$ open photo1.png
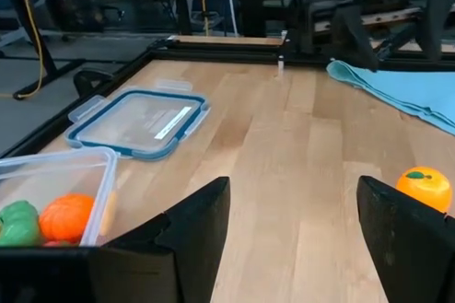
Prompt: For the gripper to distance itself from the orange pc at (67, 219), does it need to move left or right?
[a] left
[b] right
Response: [b] right

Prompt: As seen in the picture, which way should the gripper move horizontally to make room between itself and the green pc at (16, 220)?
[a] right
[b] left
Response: [a] right

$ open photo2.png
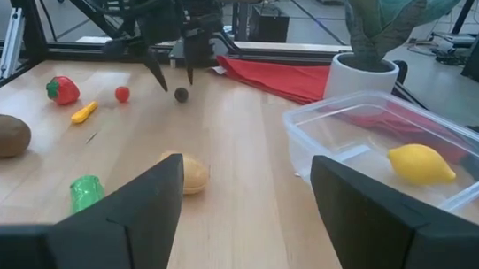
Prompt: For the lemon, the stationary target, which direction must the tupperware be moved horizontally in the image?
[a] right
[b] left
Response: [a] right

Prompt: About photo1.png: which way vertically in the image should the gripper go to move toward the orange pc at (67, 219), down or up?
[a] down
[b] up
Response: [a] down

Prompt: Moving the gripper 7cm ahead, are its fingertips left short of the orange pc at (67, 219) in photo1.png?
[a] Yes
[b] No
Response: [a] Yes

